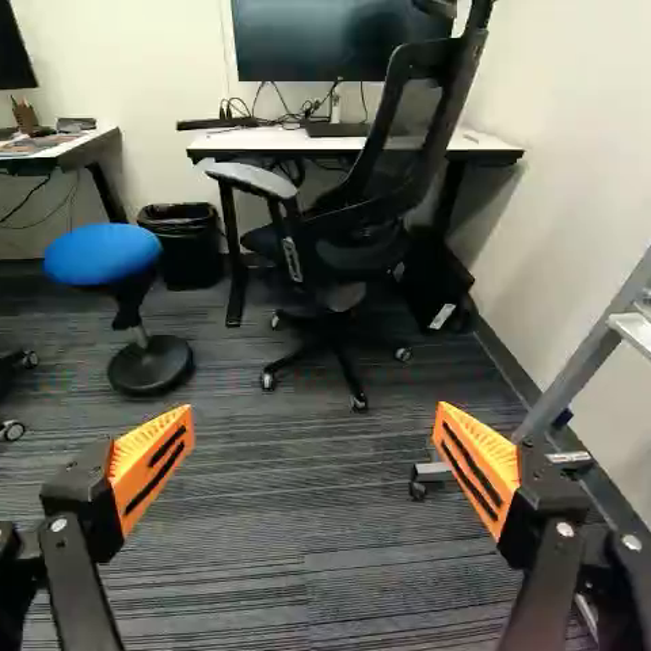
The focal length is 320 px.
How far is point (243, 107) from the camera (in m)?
1.432
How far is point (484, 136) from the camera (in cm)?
136.7
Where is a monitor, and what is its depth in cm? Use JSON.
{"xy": [286, 40], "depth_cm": 114.5}
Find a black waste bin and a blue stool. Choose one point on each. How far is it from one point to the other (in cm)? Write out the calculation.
Black waste bin: pixel (183, 227), depth ≈ 161.8 cm
Blue stool: pixel (109, 258), depth ≈ 89.6 cm
Gap across the image ≈ 34.7 cm
Depth gap = 161.8 - 89.6 = 72.2 cm
Straight-line distance = √(gap across the image² + depth gap²) = √(34.7² + 72.2²) = 80.1 cm
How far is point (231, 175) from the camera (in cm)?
76.2
